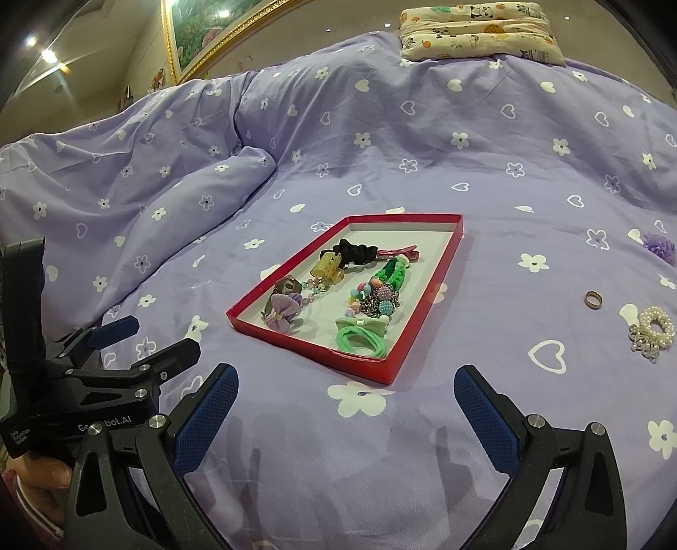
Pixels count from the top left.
### Estimate the distance between the camera and the spot at <562, 268>.
0.229 meters

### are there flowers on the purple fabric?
yes, white ones

### I need to know: is the spot at <493, 447> nearer the camera than the shallow red tray at <411, 325> is? (yes/no)
Yes

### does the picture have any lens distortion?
yes, it has a wide-angle, fisheye look with dark, curved corners.

### How far into the scene is the spot at <525, 215>, counting from the camera?
0.331 meters

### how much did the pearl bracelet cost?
can't tell from the photo

### Which is the more distant of the spot at <345, 251> and the spot at <472, 303>?
The spot at <345, 251>

